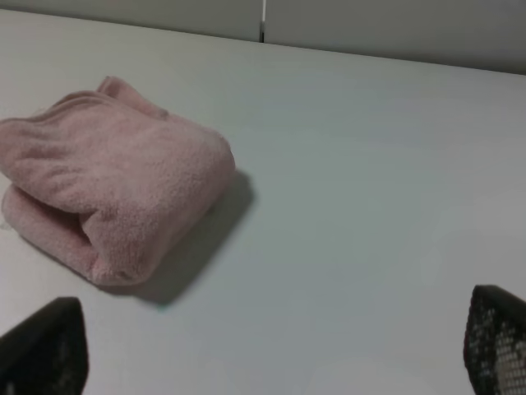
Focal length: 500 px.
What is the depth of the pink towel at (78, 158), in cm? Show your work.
Actual span ≈ 17.7 cm
Opposite edges: (16, 118), (188, 229)
Span in the image = √((188 - 16)² + (229 - 118)²) = 205 px
Distance = focal length · actual span / span in the image = 500 · 17.7 / 205 = 43.2 cm
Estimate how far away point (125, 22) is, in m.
0.748
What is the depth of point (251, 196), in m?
0.490
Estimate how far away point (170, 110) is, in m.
0.575
